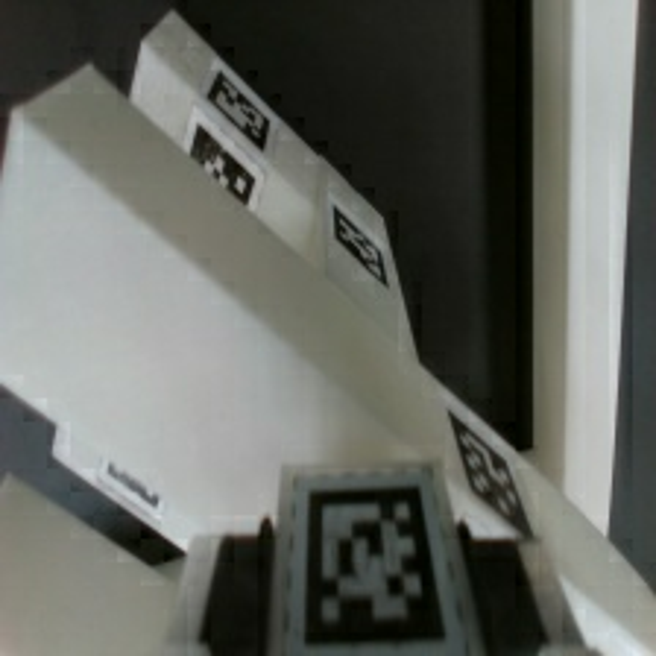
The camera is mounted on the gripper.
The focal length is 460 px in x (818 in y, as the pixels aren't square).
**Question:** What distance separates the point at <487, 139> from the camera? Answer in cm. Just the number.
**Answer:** 18.2

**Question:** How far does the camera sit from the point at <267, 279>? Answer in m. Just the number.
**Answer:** 0.100

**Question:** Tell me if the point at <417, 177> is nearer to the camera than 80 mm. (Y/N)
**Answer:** N.

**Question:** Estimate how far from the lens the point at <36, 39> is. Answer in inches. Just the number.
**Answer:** 6.5

